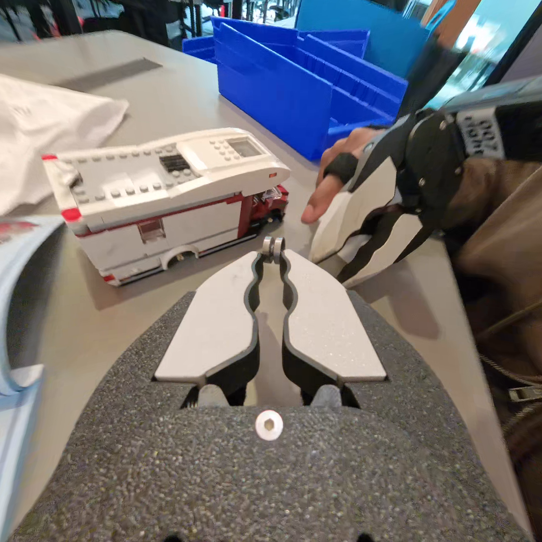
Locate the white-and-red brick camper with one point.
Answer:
[164, 202]

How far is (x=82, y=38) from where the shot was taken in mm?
479

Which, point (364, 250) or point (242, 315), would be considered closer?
point (242, 315)

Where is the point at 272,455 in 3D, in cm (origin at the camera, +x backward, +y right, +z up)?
(-4.5, 0.0, -3.7)

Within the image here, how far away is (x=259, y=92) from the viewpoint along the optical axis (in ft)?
1.23

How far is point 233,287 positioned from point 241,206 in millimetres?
119

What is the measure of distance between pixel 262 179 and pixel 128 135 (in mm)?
244

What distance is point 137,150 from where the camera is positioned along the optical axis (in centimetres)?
16.7

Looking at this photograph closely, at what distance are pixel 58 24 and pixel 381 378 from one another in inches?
107.76

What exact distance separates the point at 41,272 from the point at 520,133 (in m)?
0.34

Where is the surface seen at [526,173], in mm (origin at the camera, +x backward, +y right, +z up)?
(-258, 289, 110)

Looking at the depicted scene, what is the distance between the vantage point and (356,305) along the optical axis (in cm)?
8.7

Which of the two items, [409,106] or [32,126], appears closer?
[32,126]

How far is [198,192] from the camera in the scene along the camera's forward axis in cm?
15.8

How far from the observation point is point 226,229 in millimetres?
206

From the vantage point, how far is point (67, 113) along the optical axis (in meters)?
0.27

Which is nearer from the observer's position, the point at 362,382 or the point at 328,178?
the point at 362,382

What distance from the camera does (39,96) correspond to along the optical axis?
295 millimetres
